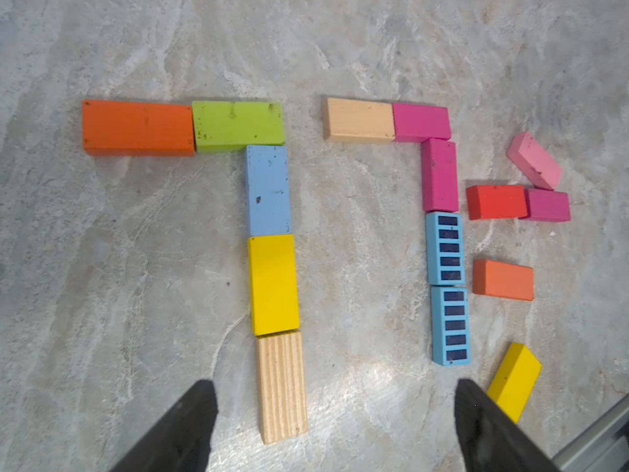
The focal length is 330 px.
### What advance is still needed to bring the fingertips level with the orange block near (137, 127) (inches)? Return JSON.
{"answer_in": 5.6}

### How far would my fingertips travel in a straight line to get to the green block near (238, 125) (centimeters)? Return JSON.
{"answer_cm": 18.1}

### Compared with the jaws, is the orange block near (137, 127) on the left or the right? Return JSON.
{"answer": "left"}

